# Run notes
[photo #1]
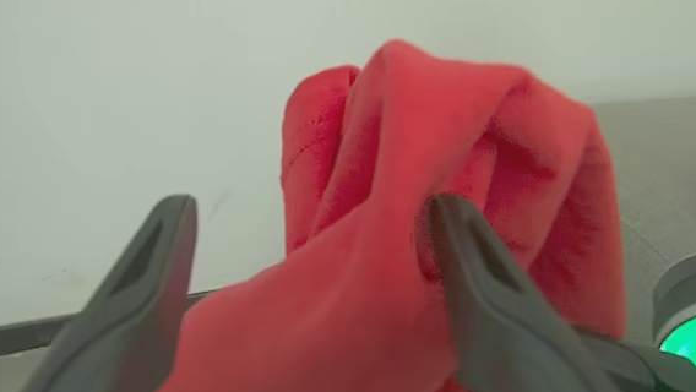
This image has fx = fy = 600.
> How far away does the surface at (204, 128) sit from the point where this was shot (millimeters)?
613
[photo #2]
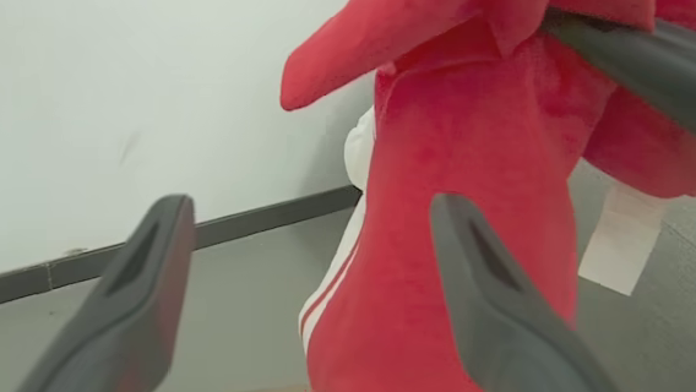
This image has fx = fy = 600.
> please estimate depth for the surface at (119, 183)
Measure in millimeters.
670
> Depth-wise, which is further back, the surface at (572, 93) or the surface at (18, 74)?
surface at (18, 74)
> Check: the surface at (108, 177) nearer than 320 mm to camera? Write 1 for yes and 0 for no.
0
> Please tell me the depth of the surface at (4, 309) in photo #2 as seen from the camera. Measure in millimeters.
679
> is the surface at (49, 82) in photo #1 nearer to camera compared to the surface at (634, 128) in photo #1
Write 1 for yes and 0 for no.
1
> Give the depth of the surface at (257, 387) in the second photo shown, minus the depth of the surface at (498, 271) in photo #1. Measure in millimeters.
581
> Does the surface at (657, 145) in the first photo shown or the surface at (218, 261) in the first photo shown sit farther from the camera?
surface at (218, 261) in the first photo shown
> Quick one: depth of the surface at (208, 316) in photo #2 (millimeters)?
731
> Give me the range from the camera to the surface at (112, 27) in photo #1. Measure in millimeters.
500
